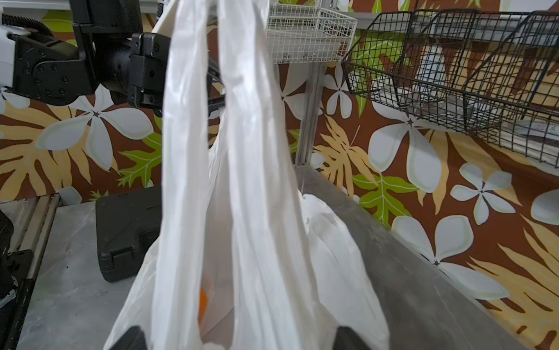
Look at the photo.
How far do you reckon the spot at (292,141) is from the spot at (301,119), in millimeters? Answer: 72
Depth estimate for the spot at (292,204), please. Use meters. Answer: 0.088
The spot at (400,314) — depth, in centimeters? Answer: 48.3
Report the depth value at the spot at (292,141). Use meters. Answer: 0.933
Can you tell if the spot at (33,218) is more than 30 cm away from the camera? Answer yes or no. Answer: yes
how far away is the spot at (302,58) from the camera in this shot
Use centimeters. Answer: 63.2
